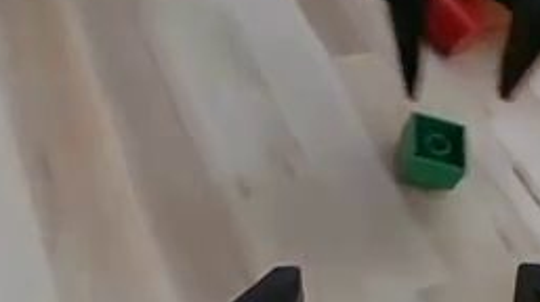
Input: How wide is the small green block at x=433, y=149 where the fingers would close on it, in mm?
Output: Somewhere near 37 millimetres.
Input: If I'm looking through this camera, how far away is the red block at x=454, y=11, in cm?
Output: Around 42.1 centimetres.
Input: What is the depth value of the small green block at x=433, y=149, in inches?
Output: Approximately 14.4 inches.
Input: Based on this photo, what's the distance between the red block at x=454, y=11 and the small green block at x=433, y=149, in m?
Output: That's roughly 0.106 metres.
